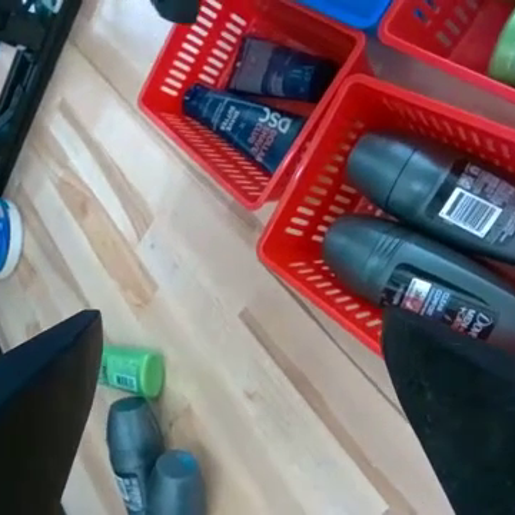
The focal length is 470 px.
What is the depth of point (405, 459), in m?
0.263
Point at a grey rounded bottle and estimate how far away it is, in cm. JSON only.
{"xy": [441, 190], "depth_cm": 22.1}
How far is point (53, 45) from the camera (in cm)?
54.6
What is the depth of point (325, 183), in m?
0.269
